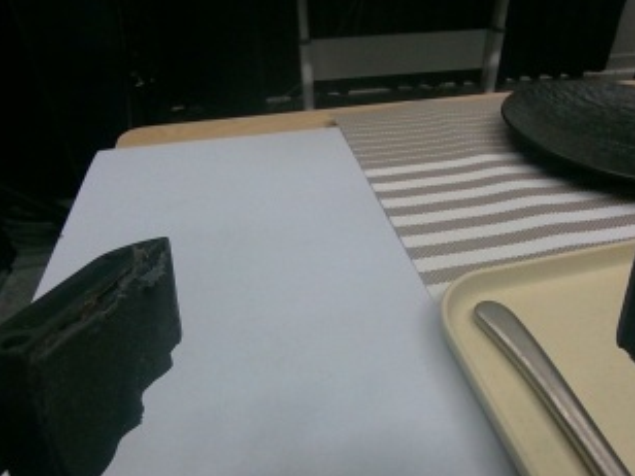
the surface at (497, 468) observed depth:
16.1 centimeters
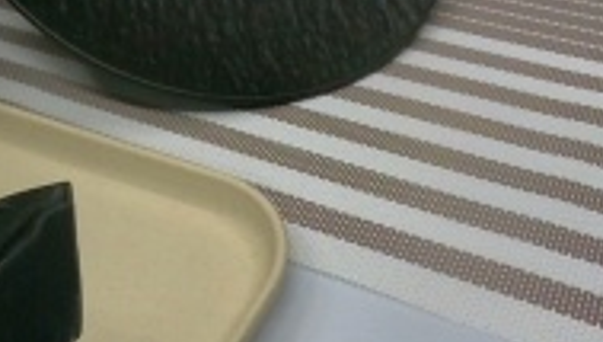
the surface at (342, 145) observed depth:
24.6 centimeters
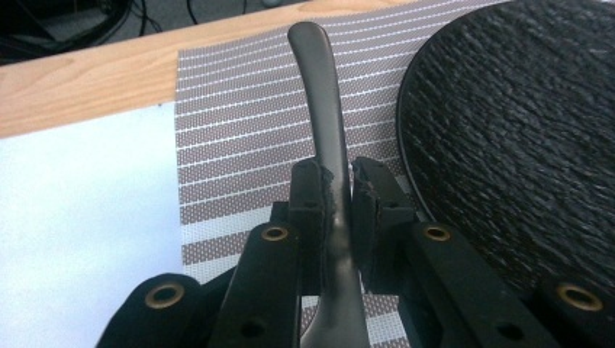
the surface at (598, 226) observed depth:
15.5 centimeters
